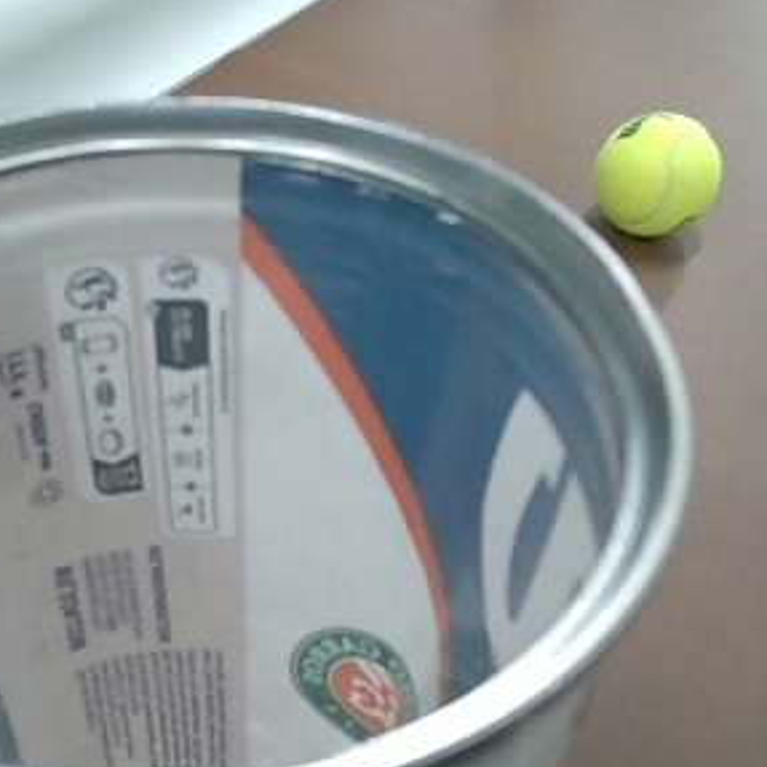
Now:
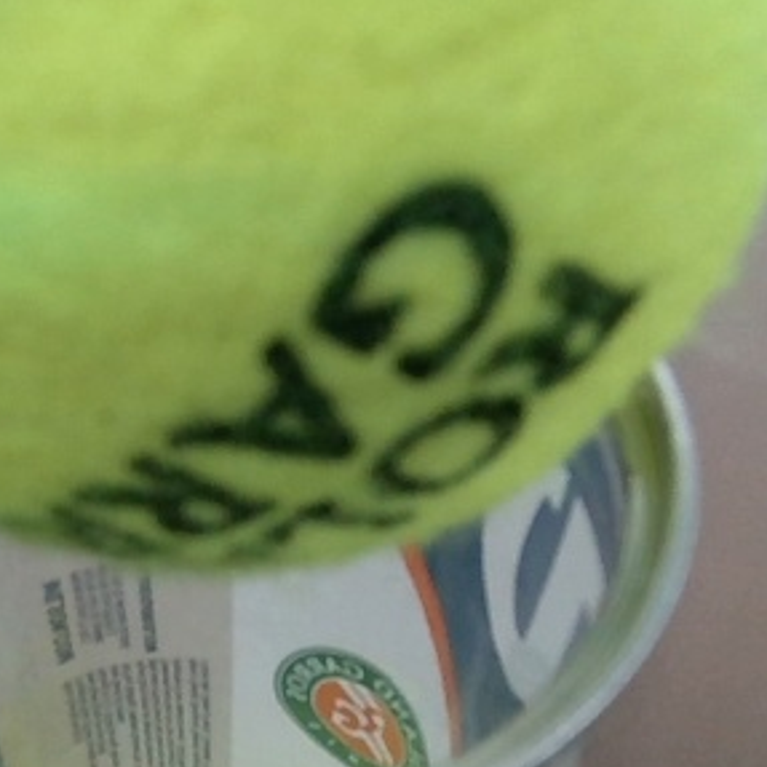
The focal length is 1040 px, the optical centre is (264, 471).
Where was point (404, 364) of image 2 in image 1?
moved
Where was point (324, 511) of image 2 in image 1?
moved
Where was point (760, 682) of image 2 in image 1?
out of view
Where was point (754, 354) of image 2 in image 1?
out of view
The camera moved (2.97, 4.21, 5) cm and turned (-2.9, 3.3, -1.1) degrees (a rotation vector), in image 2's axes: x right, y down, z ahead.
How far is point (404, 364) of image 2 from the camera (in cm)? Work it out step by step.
Same point in image 1: it moved, so can't triangulate
Estimated depth ≈ 6.5 cm
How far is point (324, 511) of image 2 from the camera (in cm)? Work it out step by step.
Same point in image 1: it moved, so can't triangulate
Estimated depth ≈ 7.5 cm
